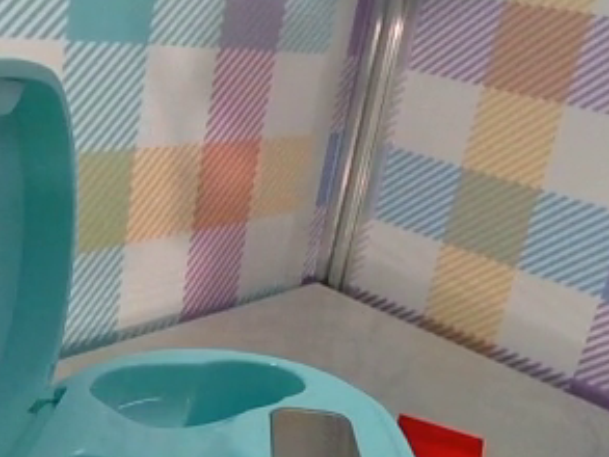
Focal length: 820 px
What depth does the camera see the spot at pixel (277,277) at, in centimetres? 93.9
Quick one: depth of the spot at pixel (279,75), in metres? 0.827
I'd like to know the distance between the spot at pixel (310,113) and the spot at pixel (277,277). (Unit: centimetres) 18.9
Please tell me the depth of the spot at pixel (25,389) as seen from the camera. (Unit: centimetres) 8.7
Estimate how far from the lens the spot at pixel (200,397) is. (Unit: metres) 0.097
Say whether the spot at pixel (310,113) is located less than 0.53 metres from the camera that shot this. No.
